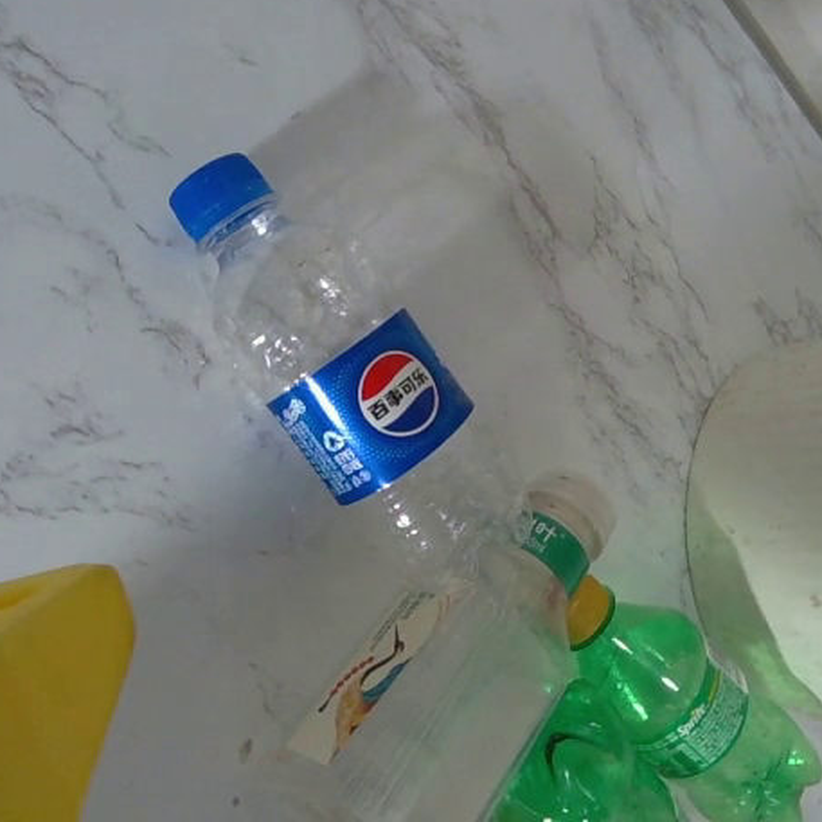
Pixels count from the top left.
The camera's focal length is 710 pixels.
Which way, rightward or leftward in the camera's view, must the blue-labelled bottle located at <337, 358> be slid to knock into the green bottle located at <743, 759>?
rightward
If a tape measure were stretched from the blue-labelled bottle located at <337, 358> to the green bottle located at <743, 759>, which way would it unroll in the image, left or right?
right
